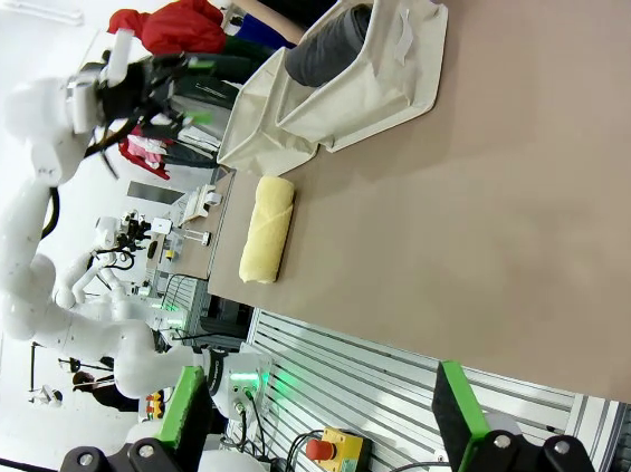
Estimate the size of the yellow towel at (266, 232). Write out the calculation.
Actual span ~ 21.0 cm
Edges: (256, 280), (279, 178)
Span in the image = sqrt((279 - 256)**2 + (280 - 178)**2) = 105 px
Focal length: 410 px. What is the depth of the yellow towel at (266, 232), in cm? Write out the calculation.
Depth = focal length * actual span / span in the image = 410 * 21.0 / 105 = 82.0 cm
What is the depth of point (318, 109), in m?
0.584
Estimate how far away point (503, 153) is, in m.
0.399
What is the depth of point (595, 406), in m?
0.363
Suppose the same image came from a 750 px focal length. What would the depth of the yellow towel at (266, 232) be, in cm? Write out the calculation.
Depth = focal length * actual span / span in the image = 750 * 21.0 / 105 = 150.0 cm
